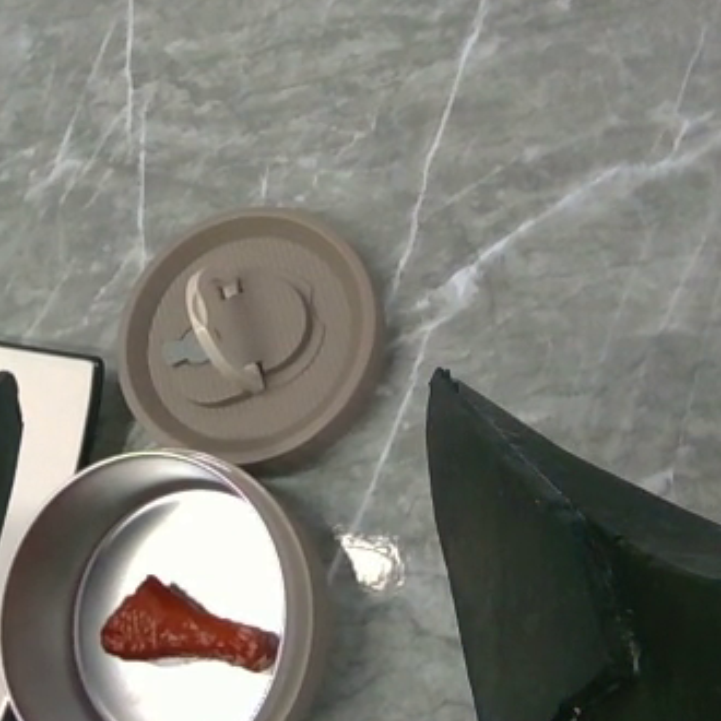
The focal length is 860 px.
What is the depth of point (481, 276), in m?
0.352
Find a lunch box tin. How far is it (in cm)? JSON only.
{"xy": [25, 623], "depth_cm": 31.9}
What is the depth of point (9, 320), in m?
0.427
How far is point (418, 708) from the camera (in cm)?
29.9
